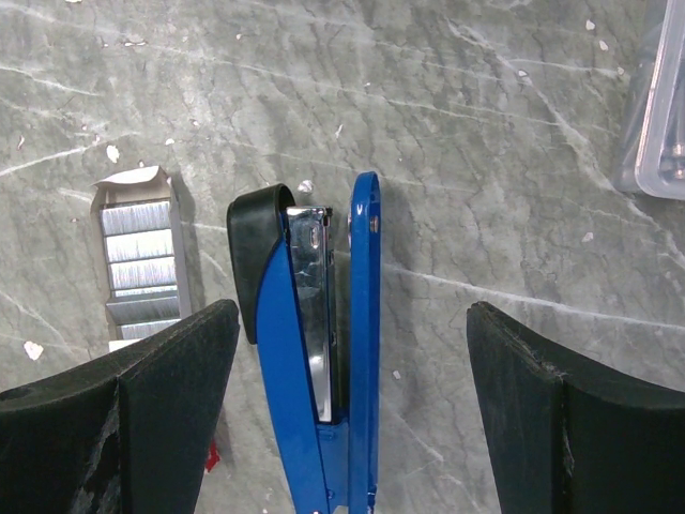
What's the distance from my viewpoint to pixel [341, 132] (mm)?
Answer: I'd say 214 mm.
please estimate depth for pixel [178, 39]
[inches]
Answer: Close to 8.7 in.
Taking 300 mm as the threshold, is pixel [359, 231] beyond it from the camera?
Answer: No
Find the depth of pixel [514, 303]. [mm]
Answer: Around 210 mm.
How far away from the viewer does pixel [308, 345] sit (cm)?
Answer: Its depth is about 19.8 cm.
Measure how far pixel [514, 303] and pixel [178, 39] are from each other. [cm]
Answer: I get 19.9 cm.
